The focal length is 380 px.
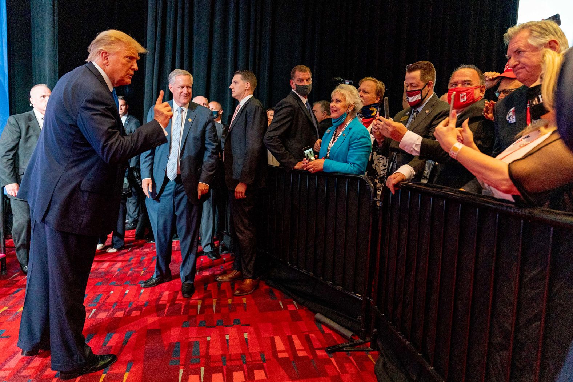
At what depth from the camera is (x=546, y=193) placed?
1208mm

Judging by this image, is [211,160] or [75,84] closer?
[75,84]

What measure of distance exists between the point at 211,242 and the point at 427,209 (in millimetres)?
3250

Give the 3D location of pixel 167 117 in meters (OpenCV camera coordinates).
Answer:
(-0.67, -0.41, 2.12)

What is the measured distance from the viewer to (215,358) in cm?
225

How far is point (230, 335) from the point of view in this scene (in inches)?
99.7

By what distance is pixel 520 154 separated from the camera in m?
1.26

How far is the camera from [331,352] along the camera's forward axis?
234 cm

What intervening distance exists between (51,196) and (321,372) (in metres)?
1.70

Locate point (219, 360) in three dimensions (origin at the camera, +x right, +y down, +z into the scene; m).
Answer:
(-0.39, 0.99, 2.22)

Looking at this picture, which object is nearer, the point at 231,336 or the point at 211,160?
the point at 231,336

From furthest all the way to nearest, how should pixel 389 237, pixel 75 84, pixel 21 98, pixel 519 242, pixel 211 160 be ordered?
pixel 21 98 > pixel 211 160 > pixel 389 237 > pixel 75 84 > pixel 519 242

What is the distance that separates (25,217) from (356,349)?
328cm

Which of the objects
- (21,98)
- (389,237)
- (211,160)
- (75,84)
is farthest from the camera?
(21,98)

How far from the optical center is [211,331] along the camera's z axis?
2.58 meters

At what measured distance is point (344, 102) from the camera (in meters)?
3.01

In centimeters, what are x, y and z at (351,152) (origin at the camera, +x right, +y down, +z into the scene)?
(50, -29, 289)

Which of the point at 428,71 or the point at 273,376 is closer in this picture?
the point at 273,376

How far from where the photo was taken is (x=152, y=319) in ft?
8.96

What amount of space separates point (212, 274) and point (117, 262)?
1115mm

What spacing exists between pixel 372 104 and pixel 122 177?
2389 millimetres

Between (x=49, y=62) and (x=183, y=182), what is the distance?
317cm

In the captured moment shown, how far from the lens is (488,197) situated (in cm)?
144
